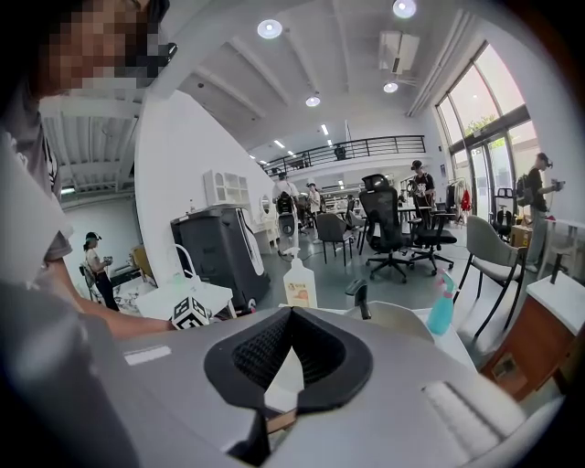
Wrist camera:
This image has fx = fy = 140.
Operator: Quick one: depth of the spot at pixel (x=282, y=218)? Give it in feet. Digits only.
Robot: 8.3
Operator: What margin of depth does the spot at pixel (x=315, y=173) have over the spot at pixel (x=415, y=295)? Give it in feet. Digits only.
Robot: 14.9
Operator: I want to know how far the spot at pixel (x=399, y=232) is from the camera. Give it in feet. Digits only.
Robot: 4.1
